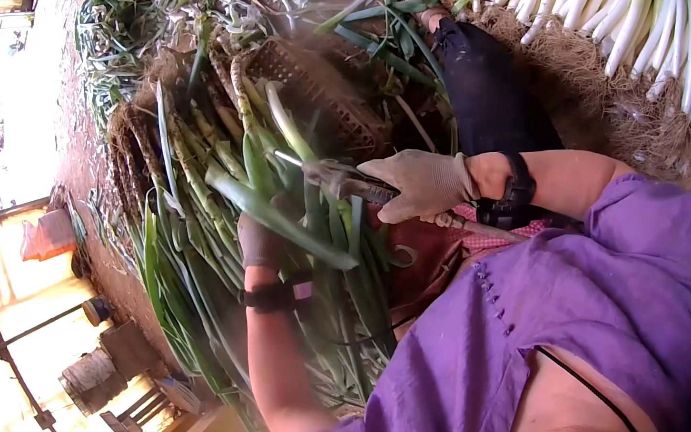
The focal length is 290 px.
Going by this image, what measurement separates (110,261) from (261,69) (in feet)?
7.988

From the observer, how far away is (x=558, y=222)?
0.356m

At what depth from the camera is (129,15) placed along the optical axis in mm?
1118

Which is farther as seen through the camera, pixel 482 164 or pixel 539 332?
pixel 482 164

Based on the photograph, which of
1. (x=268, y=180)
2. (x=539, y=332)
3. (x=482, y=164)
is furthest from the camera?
(x=268, y=180)

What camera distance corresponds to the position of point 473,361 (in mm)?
206

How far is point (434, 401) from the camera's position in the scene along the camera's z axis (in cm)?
21.2

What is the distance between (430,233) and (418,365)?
23.8 centimetres

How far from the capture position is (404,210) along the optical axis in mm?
314

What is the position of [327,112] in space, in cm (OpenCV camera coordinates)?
(-3.8, -23.6, 63.9)

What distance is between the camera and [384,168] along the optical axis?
33.4 cm

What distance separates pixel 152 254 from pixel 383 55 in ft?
2.676

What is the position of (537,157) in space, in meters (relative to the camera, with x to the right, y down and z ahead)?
(0.214, -0.061, 0.269)

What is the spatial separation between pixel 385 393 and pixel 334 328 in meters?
0.186

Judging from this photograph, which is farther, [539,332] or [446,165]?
[446,165]

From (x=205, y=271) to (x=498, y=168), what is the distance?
0.579 metres

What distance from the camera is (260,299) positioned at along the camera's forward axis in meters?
0.351

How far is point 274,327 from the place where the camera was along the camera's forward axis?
0.341 m

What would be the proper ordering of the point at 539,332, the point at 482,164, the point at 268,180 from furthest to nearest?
the point at 268,180 > the point at 482,164 > the point at 539,332

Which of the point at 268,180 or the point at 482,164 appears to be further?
the point at 268,180

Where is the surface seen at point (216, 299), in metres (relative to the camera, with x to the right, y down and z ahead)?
(-0.275, 0.184, 0.572)

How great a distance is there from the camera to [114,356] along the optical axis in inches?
70.45

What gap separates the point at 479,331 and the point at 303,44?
0.954 meters
